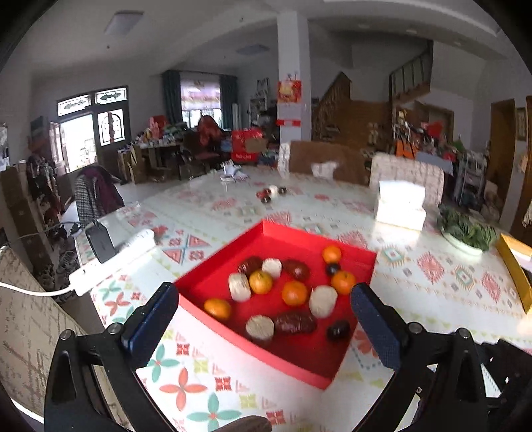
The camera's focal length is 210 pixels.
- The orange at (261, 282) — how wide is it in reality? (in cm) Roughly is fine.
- Something like 3 centimetres.
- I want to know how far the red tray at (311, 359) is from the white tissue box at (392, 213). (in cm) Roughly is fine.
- roughly 41 centimetres
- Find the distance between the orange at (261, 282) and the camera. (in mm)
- About 269 millimetres.
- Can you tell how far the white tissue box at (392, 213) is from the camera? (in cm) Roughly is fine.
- Looks like 44 centimetres.
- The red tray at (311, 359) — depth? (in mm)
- Close to 186 millimetres.
